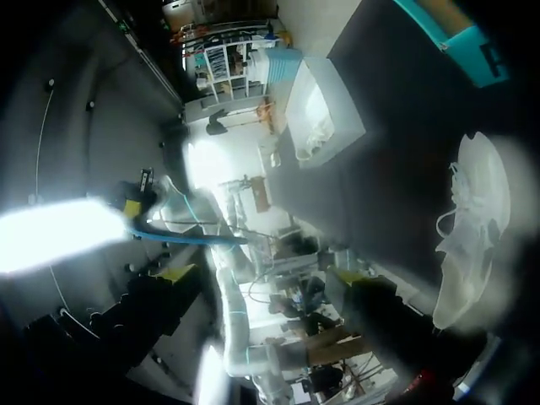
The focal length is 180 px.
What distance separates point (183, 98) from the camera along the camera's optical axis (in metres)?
4.47

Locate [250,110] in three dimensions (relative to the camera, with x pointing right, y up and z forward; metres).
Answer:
(-0.403, 2.699, 4.564)

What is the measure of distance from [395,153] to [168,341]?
3.64 metres

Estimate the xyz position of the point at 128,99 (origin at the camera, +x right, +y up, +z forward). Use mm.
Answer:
(-2616, 2024, 2229)

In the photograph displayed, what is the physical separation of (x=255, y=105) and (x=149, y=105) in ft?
9.50

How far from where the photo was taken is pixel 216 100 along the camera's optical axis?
433.8 centimetres

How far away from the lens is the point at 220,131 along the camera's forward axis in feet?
14.49

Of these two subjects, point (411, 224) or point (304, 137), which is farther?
point (304, 137)

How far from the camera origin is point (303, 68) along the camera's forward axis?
0.43 metres

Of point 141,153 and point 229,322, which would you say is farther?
point 141,153

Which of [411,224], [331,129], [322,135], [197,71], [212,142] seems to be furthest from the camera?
[212,142]

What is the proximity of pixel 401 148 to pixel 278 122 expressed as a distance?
4.46 metres

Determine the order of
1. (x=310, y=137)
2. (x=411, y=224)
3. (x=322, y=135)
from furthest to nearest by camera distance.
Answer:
(x=310, y=137), (x=322, y=135), (x=411, y=224)

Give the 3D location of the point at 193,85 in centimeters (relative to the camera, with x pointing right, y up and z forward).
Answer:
(-208.7, 352.3, 410.4)

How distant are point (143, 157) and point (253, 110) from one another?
3.19m

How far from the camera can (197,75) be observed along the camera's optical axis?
3071 mm

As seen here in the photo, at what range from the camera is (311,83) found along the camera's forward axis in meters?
0.49

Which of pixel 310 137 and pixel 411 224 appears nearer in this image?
pixel 411 224

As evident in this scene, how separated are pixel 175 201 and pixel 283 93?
3.68 meters

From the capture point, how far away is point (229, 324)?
0.55 m

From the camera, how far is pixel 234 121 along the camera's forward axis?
4.59 meters

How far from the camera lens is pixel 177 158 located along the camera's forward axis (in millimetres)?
4493

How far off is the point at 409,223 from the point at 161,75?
4.78 m
